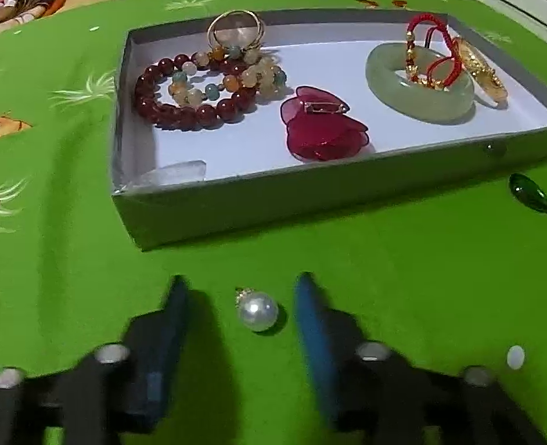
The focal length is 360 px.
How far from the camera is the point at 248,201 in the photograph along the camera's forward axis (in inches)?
5.33

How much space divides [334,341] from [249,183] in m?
0.06

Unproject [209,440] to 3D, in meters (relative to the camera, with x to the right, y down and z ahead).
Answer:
(-0.019, 0.070, 0.099)

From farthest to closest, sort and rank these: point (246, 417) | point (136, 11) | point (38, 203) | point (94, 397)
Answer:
1. point (136, 11)
2. point (38, 203)
3. point (246, 417)
4. point (94, 397)

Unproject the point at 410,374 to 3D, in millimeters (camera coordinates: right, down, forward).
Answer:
(32, 35, 73)

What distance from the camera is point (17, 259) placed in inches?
5.21

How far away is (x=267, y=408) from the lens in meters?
0.11

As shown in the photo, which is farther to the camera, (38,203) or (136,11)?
(136,11)

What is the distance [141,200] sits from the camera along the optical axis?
0.392ft

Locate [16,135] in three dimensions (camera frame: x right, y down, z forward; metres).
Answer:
(-0.169, -0.055, 0.188)

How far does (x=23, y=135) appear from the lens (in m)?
0.19

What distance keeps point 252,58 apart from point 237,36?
29 millimetres

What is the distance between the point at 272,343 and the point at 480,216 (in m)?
0.12

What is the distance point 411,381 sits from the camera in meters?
0.07

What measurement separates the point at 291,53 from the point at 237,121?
0.10 metres

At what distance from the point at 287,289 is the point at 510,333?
9.8cm

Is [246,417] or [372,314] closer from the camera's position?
[246,417]

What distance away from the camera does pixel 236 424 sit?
0.10 meters

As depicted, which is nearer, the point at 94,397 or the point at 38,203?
the point at 94,397

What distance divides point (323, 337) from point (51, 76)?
28.7 centimetres

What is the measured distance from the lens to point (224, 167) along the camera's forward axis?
171mm

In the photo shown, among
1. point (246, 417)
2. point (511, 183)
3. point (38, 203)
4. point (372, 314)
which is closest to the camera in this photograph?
point (246, 417)

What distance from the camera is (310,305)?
4.14 inches
